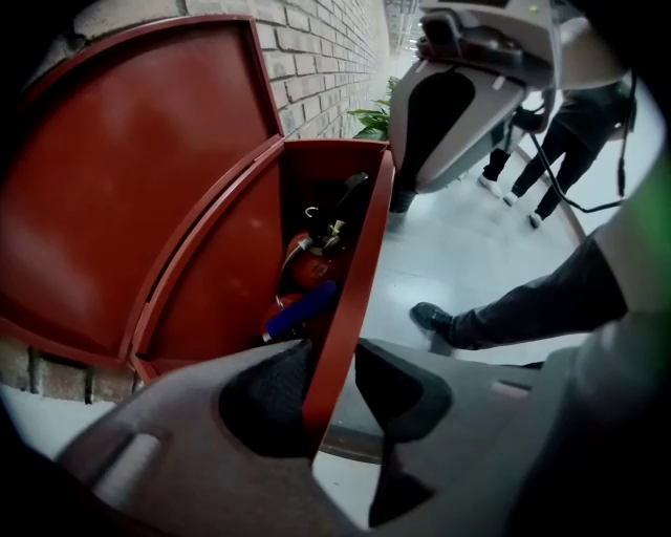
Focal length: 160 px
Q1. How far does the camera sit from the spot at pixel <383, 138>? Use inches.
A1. 20

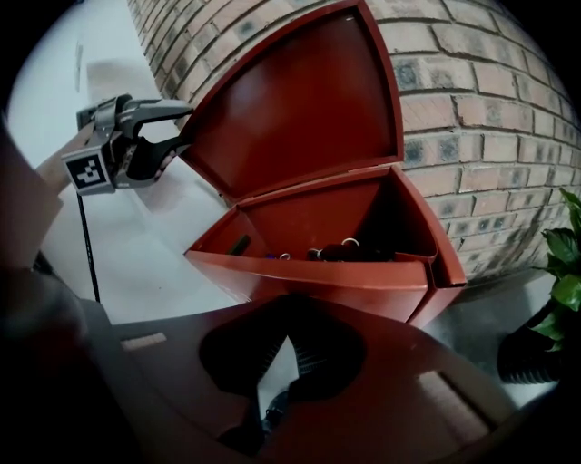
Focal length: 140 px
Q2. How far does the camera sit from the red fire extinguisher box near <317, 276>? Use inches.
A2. 3

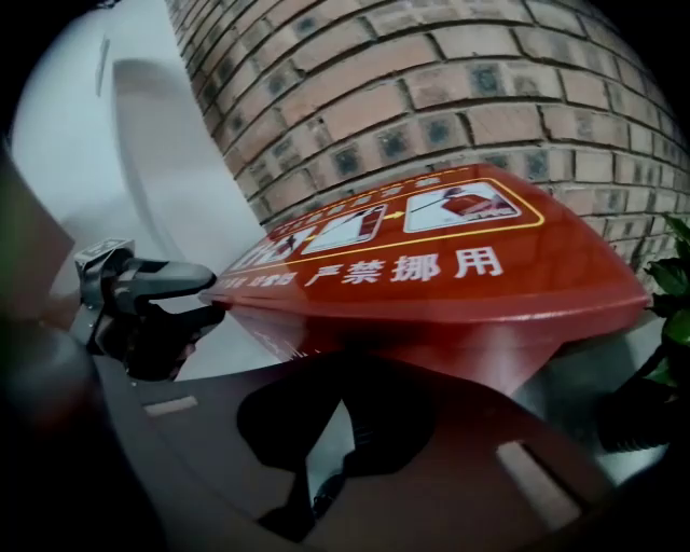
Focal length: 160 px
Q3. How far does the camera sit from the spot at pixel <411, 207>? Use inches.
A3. 5

